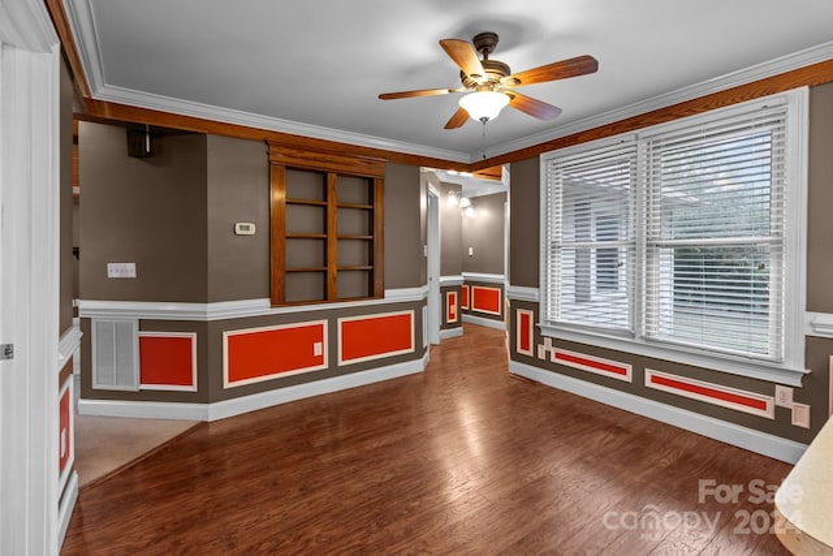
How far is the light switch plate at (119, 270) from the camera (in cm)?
337.7
